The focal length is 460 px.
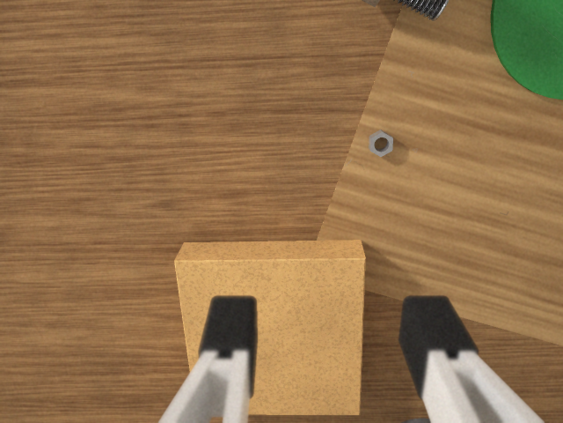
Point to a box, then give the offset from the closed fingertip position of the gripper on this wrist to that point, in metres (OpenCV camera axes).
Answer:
(289, 316), offset (-0.005, 0.043, 0.189)

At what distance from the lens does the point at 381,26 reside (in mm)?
249

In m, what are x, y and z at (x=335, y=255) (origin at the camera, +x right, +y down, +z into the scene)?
(0.033, 0.026, 0.277)

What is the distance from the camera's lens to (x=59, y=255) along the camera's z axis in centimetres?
31.1

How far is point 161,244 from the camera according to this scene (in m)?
0.305

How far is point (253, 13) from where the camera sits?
249mm

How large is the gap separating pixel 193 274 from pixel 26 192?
12.1 cm

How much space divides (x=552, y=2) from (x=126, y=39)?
0.744ft

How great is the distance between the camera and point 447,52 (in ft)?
0.825

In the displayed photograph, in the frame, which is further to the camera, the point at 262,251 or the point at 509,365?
the point at 509,365

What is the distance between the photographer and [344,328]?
291 millimetres

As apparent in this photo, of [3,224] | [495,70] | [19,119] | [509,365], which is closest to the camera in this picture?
[495,70]

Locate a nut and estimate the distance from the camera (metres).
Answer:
(383,150), 0.268 metres

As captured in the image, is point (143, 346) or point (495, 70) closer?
point (495, 70)

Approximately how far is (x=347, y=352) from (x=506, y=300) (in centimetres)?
11.3

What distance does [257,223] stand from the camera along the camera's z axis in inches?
11.65

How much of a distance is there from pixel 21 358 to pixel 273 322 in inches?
7.93

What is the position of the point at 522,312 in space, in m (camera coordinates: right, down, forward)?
(0.163, 0.068, 0.312)

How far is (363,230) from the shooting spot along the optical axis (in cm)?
29.4
